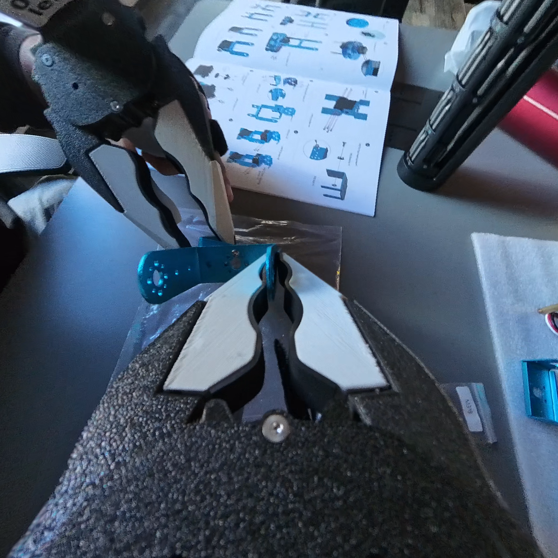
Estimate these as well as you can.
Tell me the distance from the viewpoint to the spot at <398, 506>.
1.6 inches
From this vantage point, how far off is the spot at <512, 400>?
7.2 inches
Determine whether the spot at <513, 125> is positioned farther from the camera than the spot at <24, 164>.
nope
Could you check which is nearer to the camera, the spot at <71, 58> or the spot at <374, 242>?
the spot at <71, 58>
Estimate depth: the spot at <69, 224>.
9.4 inches
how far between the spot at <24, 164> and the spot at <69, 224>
12.9 inches
